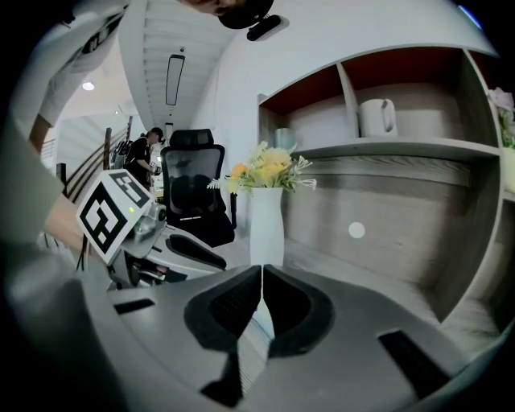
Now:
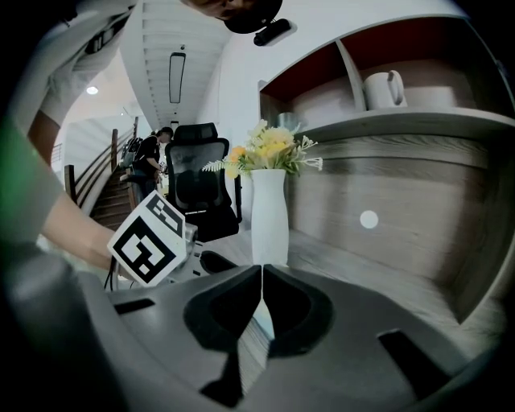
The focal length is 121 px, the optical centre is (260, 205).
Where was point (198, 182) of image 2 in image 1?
[193, 187]
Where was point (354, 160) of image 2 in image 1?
[344, 177]
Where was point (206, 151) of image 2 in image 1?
[201, 157]
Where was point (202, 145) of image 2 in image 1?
[198, 150]
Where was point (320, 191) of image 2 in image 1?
[313, 203]
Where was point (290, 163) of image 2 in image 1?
[288, 183]
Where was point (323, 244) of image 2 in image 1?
[314, 251]
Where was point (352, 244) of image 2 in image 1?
[342, 252]
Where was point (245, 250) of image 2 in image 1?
[242, 258]
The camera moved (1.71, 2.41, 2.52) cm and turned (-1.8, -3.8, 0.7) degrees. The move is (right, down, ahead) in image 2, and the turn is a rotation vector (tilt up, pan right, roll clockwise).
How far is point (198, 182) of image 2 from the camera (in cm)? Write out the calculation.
Same point in image 1: (193, 187)
Lens distortion: small
Corrected for the turn = (193, 187) rotated by (1.8, 3.8, -0.7) degrees = (203, 185)
Disparity in x = 203 - 198 = 5 px, too small to triangulate
Estimated depth: about 86.4 cm
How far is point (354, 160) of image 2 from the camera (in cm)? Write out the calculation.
Same point in image 1: (344, 177)
Lens distortion: too large to triangulate
Estimated depth: about 27.1 cm
